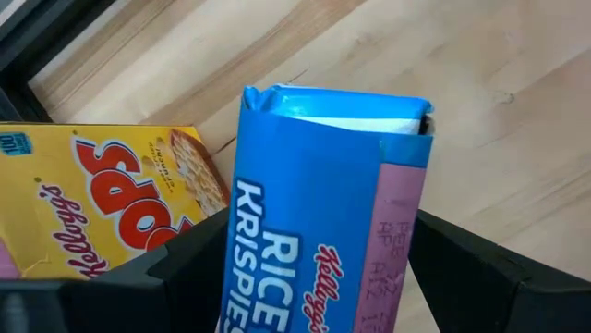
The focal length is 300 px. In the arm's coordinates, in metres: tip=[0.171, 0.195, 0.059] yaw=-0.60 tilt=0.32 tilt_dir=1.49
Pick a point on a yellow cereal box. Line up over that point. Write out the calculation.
Yellow cereal box: pixel (112, 186)
Spot straight below the gripper: (325, 221)
Error right in the picture: about -0.073 m
Error up in the picture: about 0.013 m
Picture right, in the arm's axes = (cos(yaw), sin(yaw)) = (cos(-0.60), sin(-0.60)) = (0.825, -0.565)
Picture up, in the arm's axes = (-sin(yaw), cos(yaw)) = (0.565, 0.825)
Move = error right * picture right + error up * picture up = -0.073 * (0.825, -0.565) + 0.013 * (0.565, 0.825) = (-0.053, 0.052) m
Target = tip + move = (0.171, 0.195) + (-0.053, 0.052) = (0.118, 0.247) m
Distance to move = sqrt((-0.053)^2 + 0.052^2) = 0.074 m
Lined up to begin with (within 0.02 m)? 0.074 >= 0.02, so no
